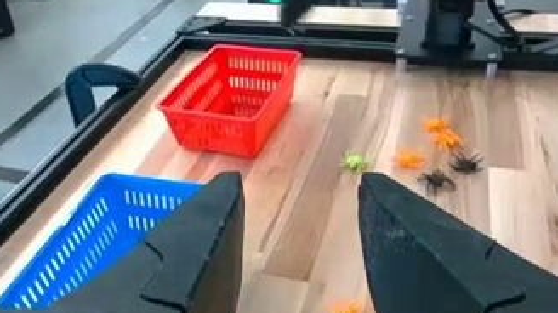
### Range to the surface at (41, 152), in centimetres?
214.8 centimetres.

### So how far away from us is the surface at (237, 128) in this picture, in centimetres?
54.4 centimetres.

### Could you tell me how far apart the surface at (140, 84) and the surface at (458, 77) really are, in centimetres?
39.5 centimetres.

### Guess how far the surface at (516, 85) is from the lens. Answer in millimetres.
650 millimetres.

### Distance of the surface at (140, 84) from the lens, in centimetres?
68.8 centimetres.

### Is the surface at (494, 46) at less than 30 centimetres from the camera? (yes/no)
No.

